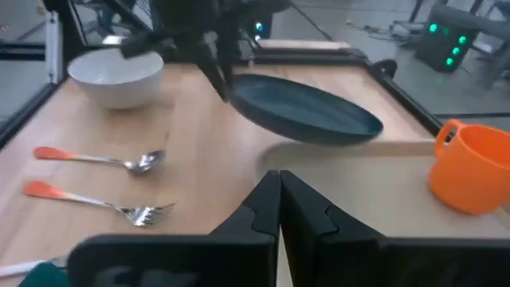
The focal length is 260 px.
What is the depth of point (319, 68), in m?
0.667
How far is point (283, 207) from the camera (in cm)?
9.4
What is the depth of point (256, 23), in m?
0.287
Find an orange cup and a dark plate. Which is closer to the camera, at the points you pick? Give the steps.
Orange cup: at (470, 172), depth ≈ 31.0 cm
Dark plate: at (291, 108), depth ≈ 35.4 cm
Compare the depths: 31.0 < 35.4
Answer: orange cup
